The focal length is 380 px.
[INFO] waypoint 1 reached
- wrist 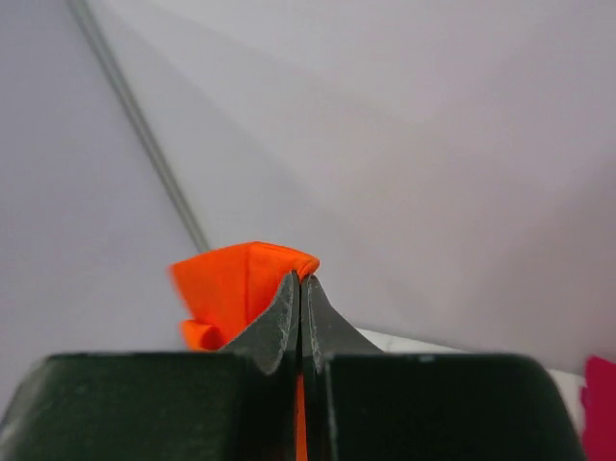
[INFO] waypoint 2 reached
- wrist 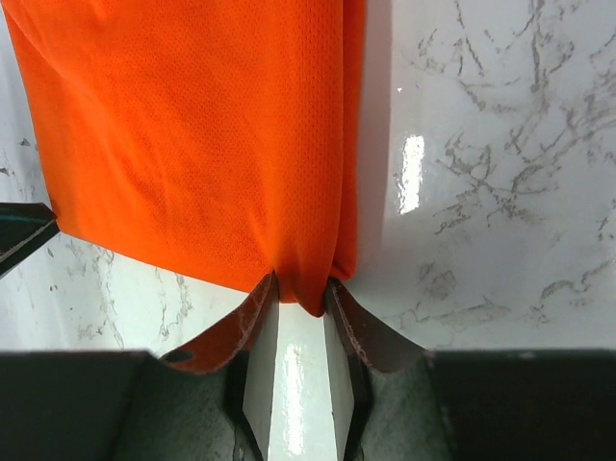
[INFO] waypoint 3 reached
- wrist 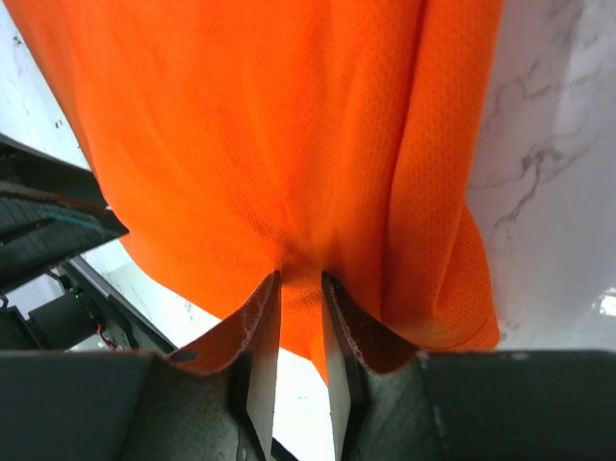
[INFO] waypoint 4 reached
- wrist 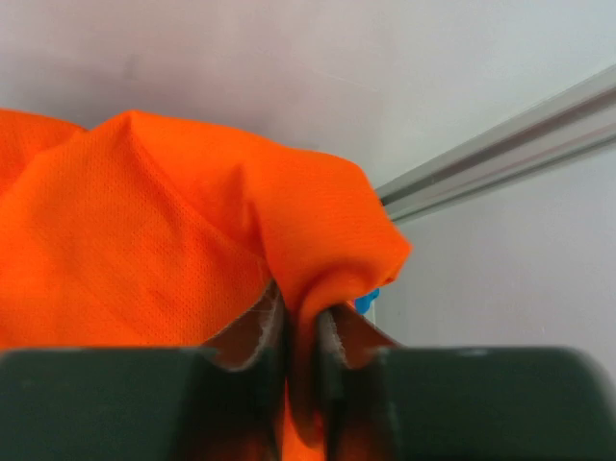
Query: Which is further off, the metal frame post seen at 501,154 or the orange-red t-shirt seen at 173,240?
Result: metal frame post
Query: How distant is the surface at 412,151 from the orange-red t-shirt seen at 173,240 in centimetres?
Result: 17.4
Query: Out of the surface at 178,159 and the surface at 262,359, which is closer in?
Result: surface at 262,359
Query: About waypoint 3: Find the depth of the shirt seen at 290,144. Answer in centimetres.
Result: 12.5
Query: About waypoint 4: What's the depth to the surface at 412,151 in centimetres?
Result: 26.1
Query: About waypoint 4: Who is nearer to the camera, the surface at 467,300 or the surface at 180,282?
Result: surface at 180,282
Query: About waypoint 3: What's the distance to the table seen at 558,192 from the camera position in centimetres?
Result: 8.8
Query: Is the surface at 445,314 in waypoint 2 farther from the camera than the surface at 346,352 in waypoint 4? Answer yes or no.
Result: Yes
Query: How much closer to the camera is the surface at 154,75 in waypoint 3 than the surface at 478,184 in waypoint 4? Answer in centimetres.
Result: 11.4
